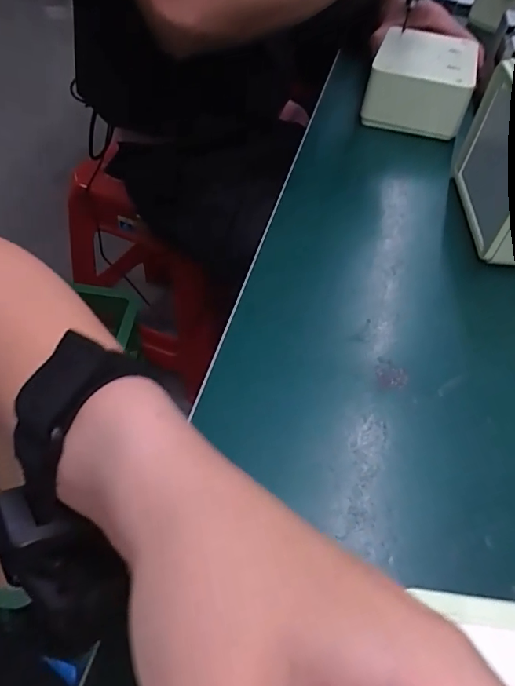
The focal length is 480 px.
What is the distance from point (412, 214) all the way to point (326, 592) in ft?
1.618

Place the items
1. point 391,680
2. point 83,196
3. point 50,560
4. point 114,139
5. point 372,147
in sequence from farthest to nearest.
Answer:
point 83,196, point 114,139, point 372,147, point 50,560, point 391,680

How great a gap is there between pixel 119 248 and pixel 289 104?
1.340 feet

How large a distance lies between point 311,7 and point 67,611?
517 mm

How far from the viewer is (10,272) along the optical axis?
23.3cm

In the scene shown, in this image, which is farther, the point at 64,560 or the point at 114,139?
the point at 114,139

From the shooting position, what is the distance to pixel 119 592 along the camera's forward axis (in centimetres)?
17.0

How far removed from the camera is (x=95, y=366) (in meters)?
0.164

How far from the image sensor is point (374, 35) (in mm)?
580

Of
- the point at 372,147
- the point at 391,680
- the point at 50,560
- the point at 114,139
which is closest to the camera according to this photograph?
the point at 391,680

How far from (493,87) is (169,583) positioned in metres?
0.467

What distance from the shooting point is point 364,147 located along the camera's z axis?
1.729 feet

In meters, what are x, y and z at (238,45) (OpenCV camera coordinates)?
(-0.019, -0.298, 0.479)

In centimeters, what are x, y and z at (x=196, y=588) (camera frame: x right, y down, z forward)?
(-1.4, 5.5, 10.6)

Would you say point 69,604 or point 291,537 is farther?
point 69,604

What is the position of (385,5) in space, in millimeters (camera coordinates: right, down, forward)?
(166, -437, 619)

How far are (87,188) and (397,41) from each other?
1.821 ft

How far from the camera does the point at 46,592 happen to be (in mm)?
166

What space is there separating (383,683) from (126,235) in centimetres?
87.7

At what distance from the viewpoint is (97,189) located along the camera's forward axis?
0.887 m

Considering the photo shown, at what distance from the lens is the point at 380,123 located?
20.24 inches

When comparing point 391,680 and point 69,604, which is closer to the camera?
point 391,680

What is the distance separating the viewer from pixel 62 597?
0.167 metres
